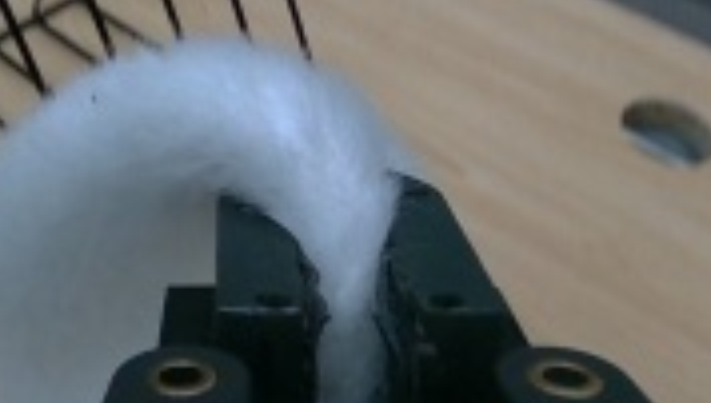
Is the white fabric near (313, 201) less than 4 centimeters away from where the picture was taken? no
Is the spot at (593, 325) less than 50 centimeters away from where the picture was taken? yes
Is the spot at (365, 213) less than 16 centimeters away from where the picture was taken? yes
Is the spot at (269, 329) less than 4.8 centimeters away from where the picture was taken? no
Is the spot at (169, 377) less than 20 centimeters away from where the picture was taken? yes
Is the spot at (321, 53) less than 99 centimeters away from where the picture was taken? yes
